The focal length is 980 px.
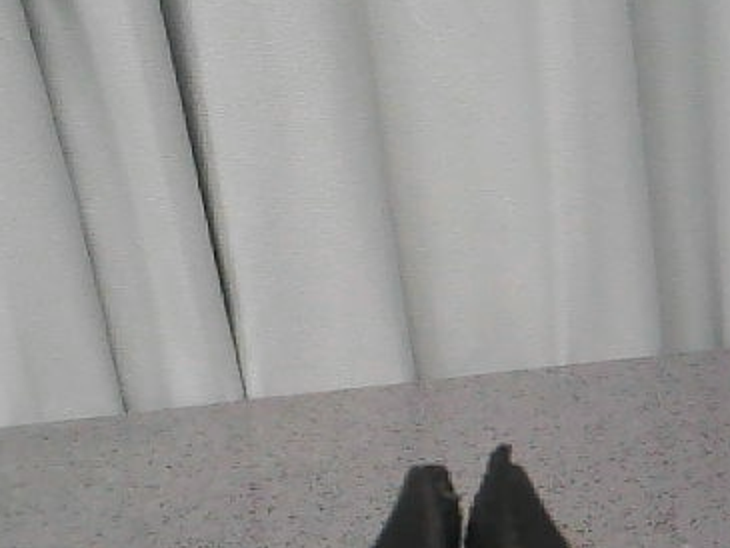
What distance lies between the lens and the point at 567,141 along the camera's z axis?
560 mm

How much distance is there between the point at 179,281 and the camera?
1.934 feet

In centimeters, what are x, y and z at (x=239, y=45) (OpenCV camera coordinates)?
(-6.9, -12.7, 55.6)

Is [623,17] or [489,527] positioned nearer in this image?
[489,527]

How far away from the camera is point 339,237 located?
1.925ft

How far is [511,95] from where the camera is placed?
0.577 metres

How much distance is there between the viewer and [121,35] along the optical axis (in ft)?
1.806

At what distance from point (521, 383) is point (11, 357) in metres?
0.300

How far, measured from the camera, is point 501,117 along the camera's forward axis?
58.3 cm

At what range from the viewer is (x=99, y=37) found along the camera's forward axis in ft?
1.816

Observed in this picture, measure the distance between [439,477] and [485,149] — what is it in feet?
1.633

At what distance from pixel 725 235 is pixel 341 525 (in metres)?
0.302

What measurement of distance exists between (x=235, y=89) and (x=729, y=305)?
329mm

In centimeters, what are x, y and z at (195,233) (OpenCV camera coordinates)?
(-9.8, -2.4, 58.5)

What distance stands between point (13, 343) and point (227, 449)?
0.149 m

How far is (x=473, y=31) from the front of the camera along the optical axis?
57.6 centimetres

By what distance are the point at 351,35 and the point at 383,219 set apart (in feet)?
0.358

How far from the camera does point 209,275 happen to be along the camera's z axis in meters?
0.594

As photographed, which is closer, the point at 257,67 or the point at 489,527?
the point at 489,527

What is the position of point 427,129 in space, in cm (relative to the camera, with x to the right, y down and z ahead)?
(3.8, -8.9, 60.1)

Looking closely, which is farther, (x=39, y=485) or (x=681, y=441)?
(x=39, y=485)

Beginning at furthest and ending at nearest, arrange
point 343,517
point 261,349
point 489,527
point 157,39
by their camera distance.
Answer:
1. point 261,349
2. point 157,39
3. point 343,517
4. point 489,527

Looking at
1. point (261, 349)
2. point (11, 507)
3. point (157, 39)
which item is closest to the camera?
point (11, 507)
